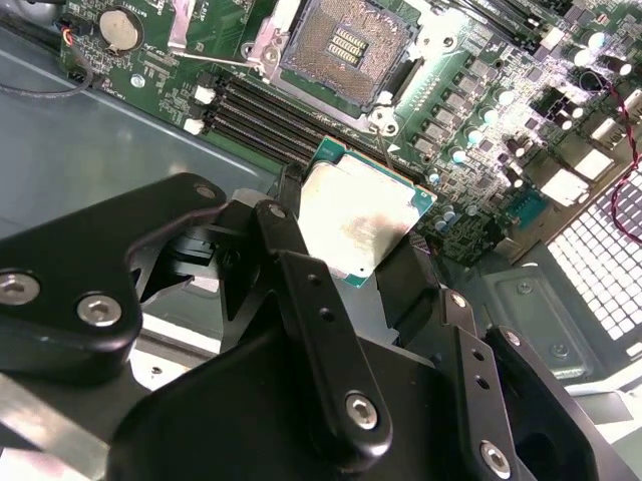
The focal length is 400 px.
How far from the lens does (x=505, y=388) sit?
0.353 feet

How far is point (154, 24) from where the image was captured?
8.43 inches

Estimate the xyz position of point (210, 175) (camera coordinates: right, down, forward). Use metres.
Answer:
(-0.064, -0.036, 0.234)

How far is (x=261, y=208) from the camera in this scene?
0.373ft

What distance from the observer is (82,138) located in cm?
20.1

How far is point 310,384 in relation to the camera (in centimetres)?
6.7

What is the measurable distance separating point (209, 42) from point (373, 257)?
0.509ft

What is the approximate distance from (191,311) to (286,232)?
0.235 ft

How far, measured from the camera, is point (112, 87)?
0.769 feet

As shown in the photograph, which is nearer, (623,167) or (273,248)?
(273,248)

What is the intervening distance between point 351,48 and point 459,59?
6.1 centimetres

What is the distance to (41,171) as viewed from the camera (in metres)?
0.17

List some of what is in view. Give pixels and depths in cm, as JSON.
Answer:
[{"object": "cpu cover", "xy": [267, 41], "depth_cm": 20.9}, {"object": "square silvery processor chip", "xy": [359, 215], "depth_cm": 14.6}]

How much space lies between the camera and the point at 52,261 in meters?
0.07

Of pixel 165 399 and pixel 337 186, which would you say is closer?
pixel 165 399

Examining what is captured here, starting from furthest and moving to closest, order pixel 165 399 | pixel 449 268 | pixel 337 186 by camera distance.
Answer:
pixel 449 268, pixel 337 186, pixel 165 399

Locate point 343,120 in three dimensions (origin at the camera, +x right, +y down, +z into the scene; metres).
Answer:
(0.015, -0.071, 0.241)

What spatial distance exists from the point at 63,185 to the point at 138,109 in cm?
8.9
